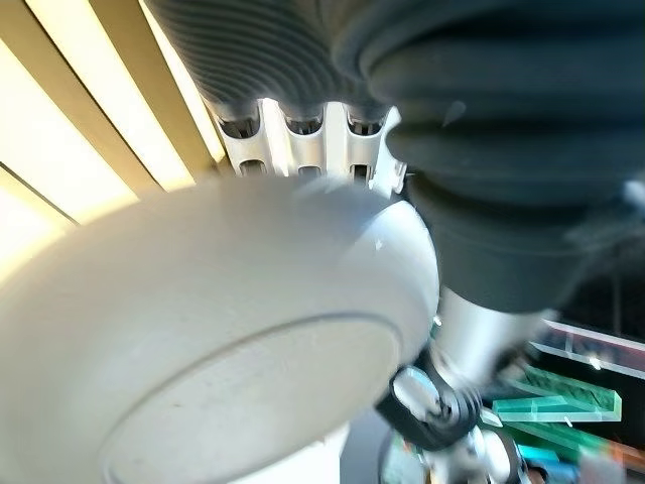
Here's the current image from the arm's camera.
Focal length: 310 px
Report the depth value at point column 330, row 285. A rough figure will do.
around 4 inches
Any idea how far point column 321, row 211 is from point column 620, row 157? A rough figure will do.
around 3 inches
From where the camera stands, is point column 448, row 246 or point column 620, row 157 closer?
point column 620, row 157
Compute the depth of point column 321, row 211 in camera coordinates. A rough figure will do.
around 4 inches
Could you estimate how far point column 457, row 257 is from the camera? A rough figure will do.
around 4 inches
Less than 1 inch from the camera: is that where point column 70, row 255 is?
no
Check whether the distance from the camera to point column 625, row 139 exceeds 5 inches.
no
